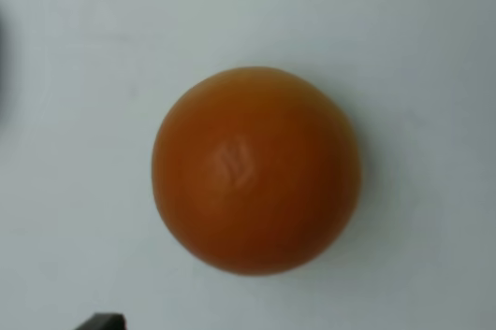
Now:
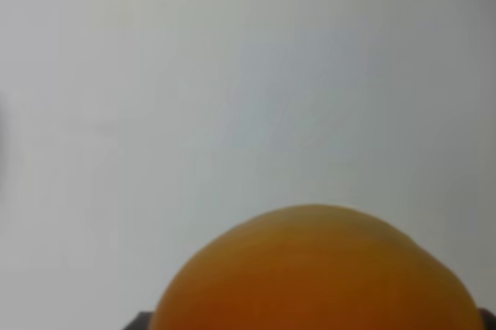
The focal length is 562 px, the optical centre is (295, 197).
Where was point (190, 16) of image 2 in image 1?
out of view
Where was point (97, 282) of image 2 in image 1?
[115, 219]
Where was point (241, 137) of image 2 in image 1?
[264, 57]
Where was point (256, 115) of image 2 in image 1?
[281, 30]
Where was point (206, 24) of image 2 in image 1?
out of view
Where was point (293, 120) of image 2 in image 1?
[322, 34]
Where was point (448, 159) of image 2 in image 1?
out of view
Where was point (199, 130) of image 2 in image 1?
[217, 49]
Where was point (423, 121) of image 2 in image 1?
[478, 32]
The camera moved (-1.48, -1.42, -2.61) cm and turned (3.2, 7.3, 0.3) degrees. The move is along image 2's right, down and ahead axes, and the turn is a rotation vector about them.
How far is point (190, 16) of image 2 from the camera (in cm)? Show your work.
In image 1: out of view, so can't triangulate
Depth ≈ 21.0 cm
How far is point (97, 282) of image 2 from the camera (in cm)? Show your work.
In image 1: (115, 219)
Lens distortion: small
Corrected for the turn = (115, 219) rotated by (-3.2, -7.3, -0.3) degrees = (32, 254)
Parallax in x = 32 - 97 = -65 px
Pixels from centre = 32 - 295 = -263 px
Depth = (focal length * move right - pixels from centre * move ahead) / parallax = (562 * (-1.48) - (-263) * (-2.61)) / (-65) = (-831.76 - 686.43) / (-65) = -1518.19 / (-65) = 23.4 cm
